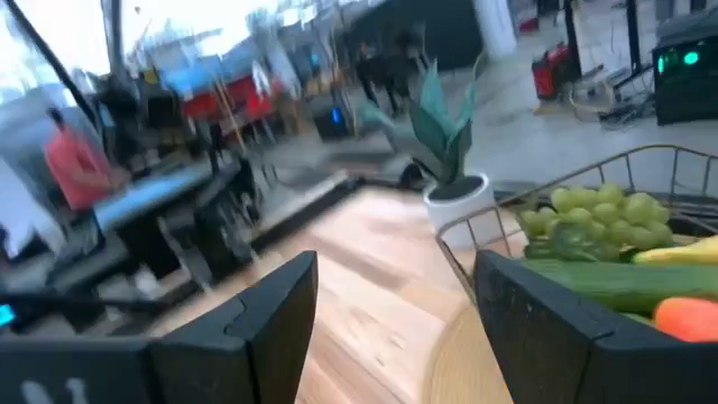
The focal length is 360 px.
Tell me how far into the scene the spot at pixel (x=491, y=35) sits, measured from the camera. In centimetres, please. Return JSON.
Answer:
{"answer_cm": 411.6}
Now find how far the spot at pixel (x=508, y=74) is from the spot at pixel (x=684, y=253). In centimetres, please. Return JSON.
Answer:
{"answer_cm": 464.7}
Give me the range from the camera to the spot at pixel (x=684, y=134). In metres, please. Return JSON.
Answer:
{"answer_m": 1.968}
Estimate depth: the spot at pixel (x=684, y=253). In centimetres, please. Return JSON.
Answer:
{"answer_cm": 25.8}
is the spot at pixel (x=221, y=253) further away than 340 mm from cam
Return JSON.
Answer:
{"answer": true}
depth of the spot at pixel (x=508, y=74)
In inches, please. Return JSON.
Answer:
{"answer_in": 171.1}
